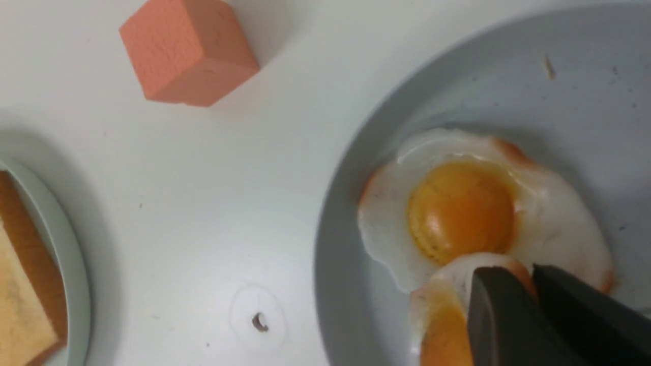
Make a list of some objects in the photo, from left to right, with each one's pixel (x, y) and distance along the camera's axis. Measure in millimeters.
1. bread slice: [33, 316], 278 mm
2. light green plate: [55, 231], 282 mm
3. orange block: [191, 52], 191 mm
4. gray plate: [571, 88], 164 mm

